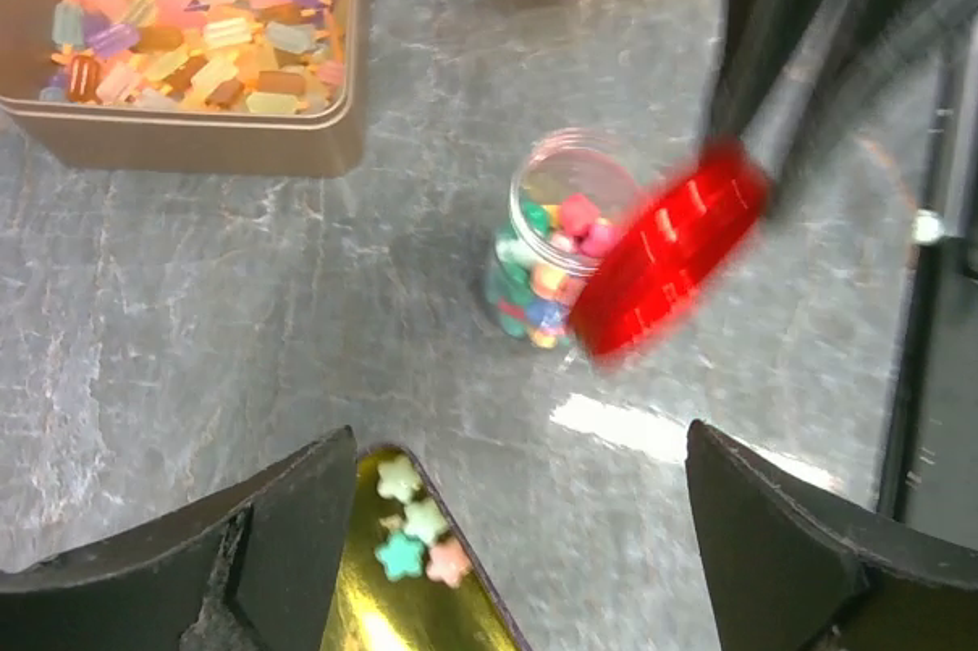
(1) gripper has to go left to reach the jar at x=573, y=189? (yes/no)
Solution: No.
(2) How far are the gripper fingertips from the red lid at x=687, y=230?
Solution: 6.1 cm.
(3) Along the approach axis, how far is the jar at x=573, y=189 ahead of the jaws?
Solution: 18.1 cm.
